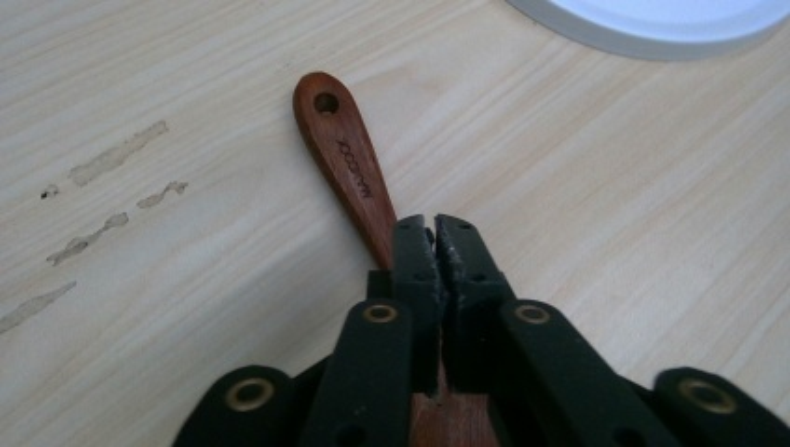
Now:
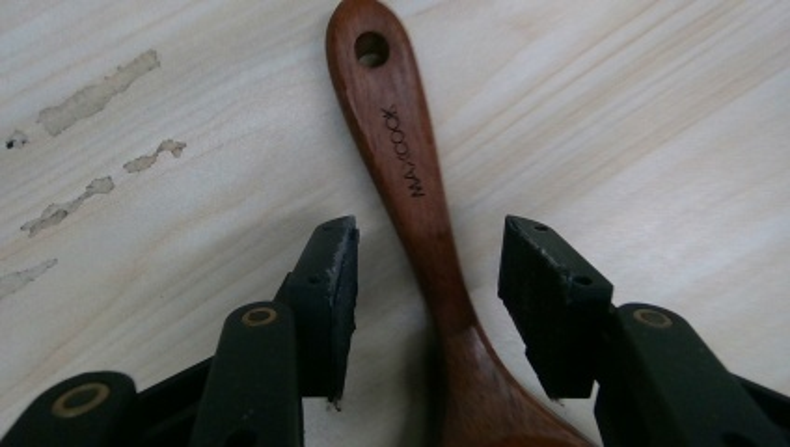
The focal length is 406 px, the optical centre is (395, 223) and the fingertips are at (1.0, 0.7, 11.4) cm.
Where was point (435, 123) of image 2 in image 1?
[377, 152]
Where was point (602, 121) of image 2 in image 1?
[500, 143]
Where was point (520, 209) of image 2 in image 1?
[449, 209]
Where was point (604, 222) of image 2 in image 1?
[514, 214]
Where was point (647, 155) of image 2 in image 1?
[536, 163]
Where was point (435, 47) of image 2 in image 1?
[372, 104]
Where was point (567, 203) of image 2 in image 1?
[484, 202]
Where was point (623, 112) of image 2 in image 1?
[513, 136]
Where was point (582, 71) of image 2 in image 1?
[478, 112]
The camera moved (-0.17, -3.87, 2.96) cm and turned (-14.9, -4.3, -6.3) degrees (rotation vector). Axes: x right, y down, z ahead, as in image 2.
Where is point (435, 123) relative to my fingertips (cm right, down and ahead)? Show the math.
In image 1: (377, 152)
Lens distortion: small
With the camera's turn undone = (377, 152) rotated by (14.9, 4.3, 6.3) degrees = (422, 35)
Parallax in y = 35 − 123 = -88 px
Pixels from centre = 35 − 223 = -188 px
Depth = (focal length × move down − pixels from centre × move ahead) ÷ parallax = (406 × (-3.87) − (-188) × 2.96) ÷ (-88) = (-1571.22 − (-556.48)) ÷ (-88) = -1014.74 ÷ (-88) = 11.5 cm
Right of the camera = (x − centre x) × depth ÷ focal length = (435 − 395) × 11.5 ÷ 406 = 1.1 cm
Down from the camera = (y − centre y) × depth ÷ focal length = (123 − 223) × 11.5 ÷ 406 = -2.8 cm
Offset = (right, down, depth) − fingertips = (1.1, -2.8, 11.5) − (1.0, 0.7, 11.4) = (0.1, -3.5, 0.1) cm
Between the fingers? no
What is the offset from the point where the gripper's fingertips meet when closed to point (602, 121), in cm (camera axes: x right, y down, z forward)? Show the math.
In image 1: (500, 143)
Lens distortion: small
With the camera's turn undone = (500, 143) rotated by (14.9, 4.3, 6.3) degrees = (560, 37)
Parallax in y = 37 − 121 = -84 px
Pixels from centre = 37 − 223 = -186 px
Depth = (focal length × move down − pixels from centre × move ahead) ÷ parallax = (406 × (-3.87) − (-186) × 2.96) ÷ (-84) = (-1571.22 − (-550.56)) ÷ (-84) = -1020.66 ÷ (-84) = 12.2 cm
Right of the camera = (x − centre x) × depth ÷ focal length = (602 − 395) × 12.2 ÷ 406 = 6.2 cm
Down from the camera = (y − centre y) × depth ÷ focal length = (121 − 223) × 12.2 ÷ 406 = -3.1 cm
Offset = (right, down, depth) − fingertips = (6.2, -3.1, 12.2) − (1.0, 0.7, 11.4) = (5.2, -3.8, 0.8) cm
Between the fingers? no
